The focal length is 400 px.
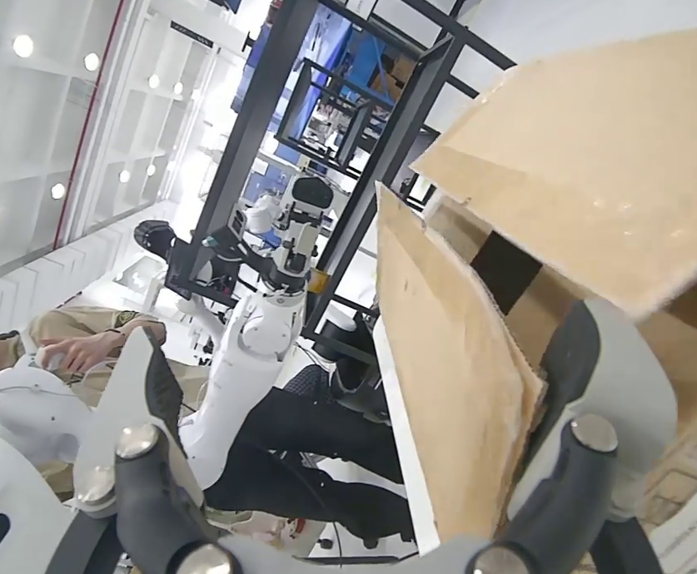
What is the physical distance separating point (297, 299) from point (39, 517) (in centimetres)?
39.1

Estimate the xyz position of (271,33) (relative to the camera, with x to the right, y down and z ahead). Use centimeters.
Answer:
(-16.0, -50.6, 80.8)

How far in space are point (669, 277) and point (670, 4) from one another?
1911 millimetres

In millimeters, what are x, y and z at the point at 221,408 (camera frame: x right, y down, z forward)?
(-218, 213, 691)

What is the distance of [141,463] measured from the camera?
76 mm

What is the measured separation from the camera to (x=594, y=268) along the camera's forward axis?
10.7 centimetres

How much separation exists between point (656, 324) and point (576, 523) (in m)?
0.097

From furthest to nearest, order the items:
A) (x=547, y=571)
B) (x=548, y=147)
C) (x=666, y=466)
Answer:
1. (x=548, y=147)
2. (x=666, y=466)
3. (x=547, y=571)

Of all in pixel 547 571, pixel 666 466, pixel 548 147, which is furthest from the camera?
pixel 548 147

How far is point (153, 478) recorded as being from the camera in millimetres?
74

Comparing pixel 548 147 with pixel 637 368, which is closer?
pixel 637 368

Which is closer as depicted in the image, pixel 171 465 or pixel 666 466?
pixel 171 465

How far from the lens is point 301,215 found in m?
0.589

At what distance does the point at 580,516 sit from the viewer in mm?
61

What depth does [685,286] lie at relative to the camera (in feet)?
0.298

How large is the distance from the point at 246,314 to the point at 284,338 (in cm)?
7.2

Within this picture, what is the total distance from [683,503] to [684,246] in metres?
0.085

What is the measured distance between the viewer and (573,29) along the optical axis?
1.866 m

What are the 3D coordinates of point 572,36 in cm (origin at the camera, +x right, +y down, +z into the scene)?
(108.2, -121.2, 183.4)

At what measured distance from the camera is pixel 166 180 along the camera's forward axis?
6065 millimetres

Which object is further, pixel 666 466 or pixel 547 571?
pixel 666 466

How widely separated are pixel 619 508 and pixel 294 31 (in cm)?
103.4

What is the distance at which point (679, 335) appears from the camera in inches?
4.60
